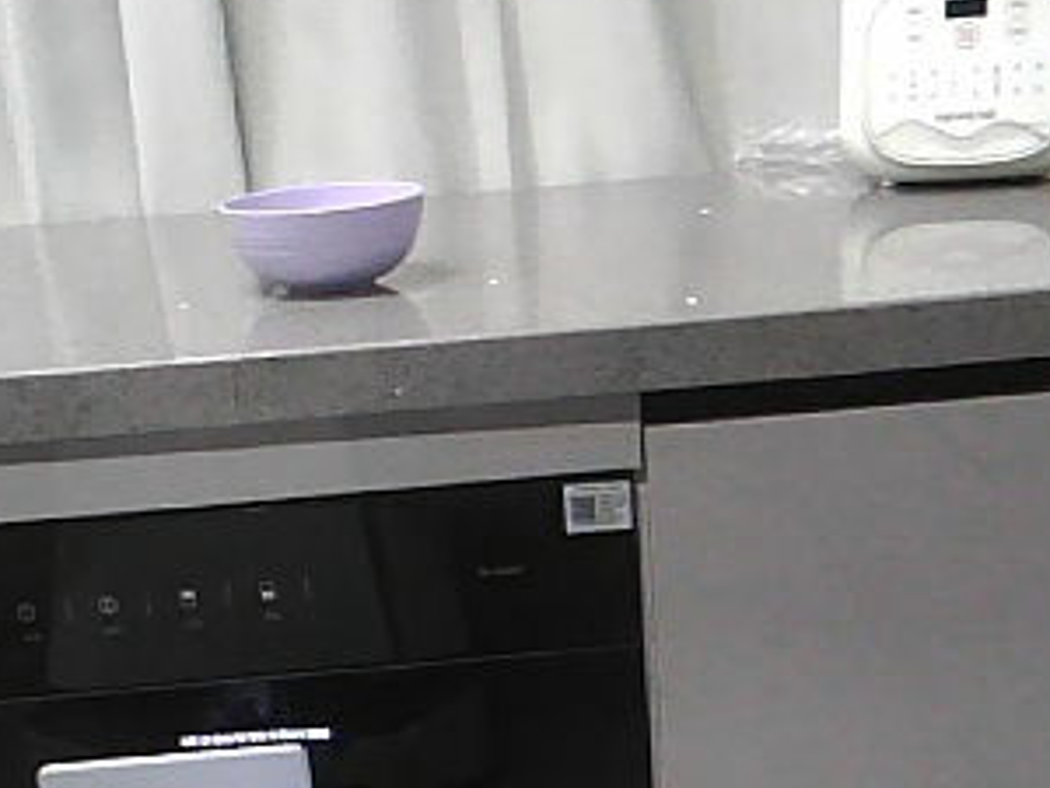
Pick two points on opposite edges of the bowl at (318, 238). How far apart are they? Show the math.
Real size ≈ 11.4 cm
Endpoints: (232, 238), (414, 238)
Size in the image = 414 - 232 = 182 px
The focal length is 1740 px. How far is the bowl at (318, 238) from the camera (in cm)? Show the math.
Distance from the camera = focal length * real size / size in the image = 1740 * 11.4 / 182 = 109.0 cm
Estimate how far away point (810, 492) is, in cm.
101.6
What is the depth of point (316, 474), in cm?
100.3
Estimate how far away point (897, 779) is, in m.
1.088
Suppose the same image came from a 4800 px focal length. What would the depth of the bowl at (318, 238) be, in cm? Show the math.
Distance from the camera = focal length * real size / size in the image = 4800 * 11.4 / 182 = 300.7 cm
